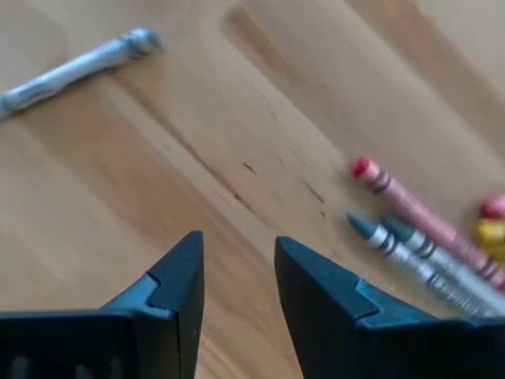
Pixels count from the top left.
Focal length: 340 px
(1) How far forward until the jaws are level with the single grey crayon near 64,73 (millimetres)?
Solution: 56 millimetres
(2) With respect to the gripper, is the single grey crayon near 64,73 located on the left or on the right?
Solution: left
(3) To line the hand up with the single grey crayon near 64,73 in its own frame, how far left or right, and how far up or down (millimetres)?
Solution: 75 millimetres to the left / 52 millimetres up
